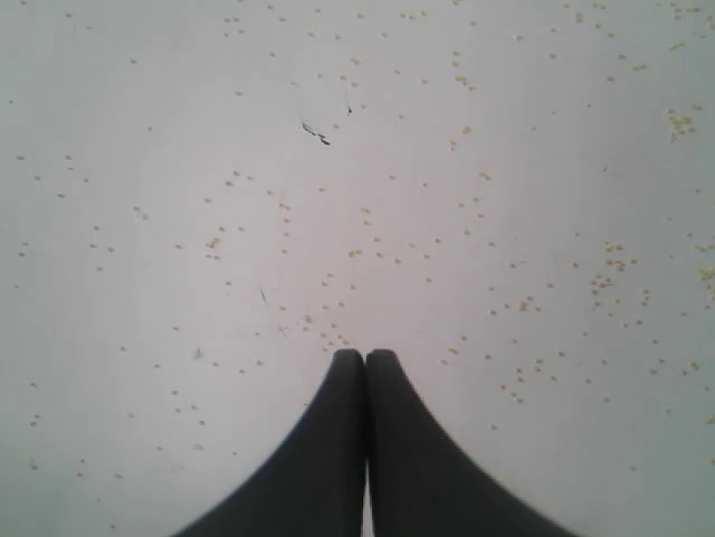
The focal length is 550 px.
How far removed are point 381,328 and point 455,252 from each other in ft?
0.140

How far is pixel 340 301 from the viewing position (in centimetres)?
22.4

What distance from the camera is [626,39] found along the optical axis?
21.7cm

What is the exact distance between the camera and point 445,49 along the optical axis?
222 mm

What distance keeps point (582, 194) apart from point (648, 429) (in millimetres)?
94

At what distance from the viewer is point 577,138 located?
8.57 inches

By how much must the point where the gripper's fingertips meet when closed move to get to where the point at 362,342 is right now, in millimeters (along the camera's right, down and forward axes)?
(1, 8, 103)

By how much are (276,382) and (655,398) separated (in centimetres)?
14.9

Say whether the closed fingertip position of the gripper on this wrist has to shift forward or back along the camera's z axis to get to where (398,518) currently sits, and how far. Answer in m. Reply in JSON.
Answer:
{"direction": "back", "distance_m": 0.058}

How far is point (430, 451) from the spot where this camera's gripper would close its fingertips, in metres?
0.043

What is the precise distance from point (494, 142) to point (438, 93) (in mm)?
30

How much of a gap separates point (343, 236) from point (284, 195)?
30mm

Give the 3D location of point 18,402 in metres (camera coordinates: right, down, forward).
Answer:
(-0.142, 0.066, 0.233)

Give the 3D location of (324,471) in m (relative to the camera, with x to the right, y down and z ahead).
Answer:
(-0.004, 0.030, 0.073)

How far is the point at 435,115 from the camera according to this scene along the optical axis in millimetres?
222

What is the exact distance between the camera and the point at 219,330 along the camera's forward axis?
22.7 centimetres

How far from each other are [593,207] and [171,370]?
18.3 cm

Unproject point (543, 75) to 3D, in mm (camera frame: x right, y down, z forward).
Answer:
(74, -66, 219)

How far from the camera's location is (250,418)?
226 mm

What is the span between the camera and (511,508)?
0.064 meters

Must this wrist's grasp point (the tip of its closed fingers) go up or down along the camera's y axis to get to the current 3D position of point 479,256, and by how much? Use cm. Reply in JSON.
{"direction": "up", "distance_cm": 2.7}

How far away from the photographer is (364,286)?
22.3cm
